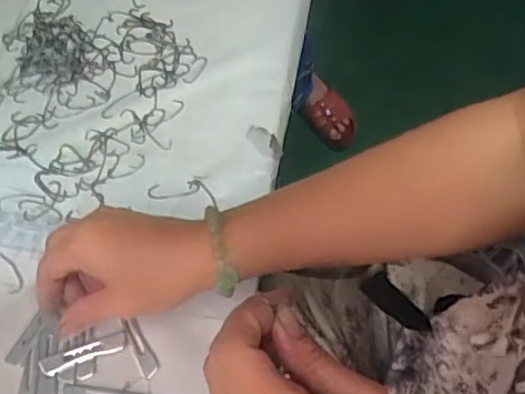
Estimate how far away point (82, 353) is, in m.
0.41
